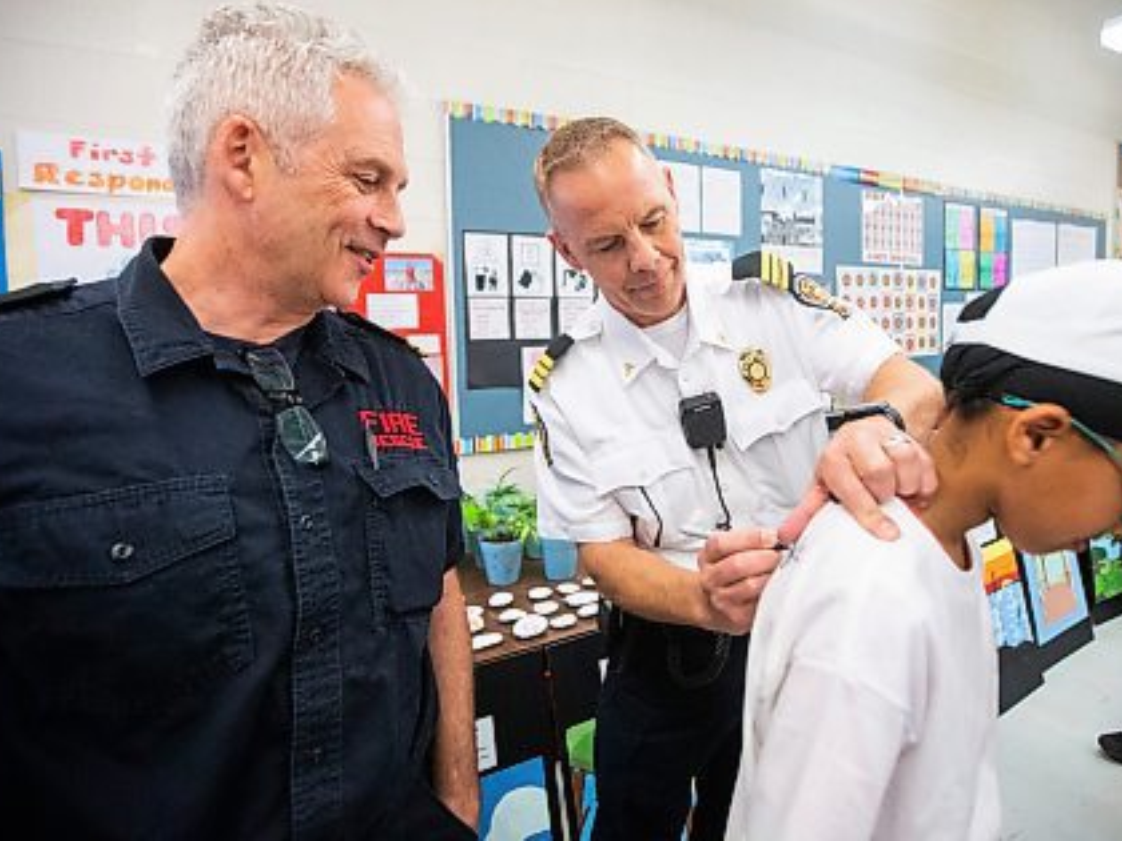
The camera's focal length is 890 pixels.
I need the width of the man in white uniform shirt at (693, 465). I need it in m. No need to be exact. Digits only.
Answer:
0.6
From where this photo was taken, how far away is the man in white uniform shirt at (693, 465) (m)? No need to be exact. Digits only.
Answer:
1.4
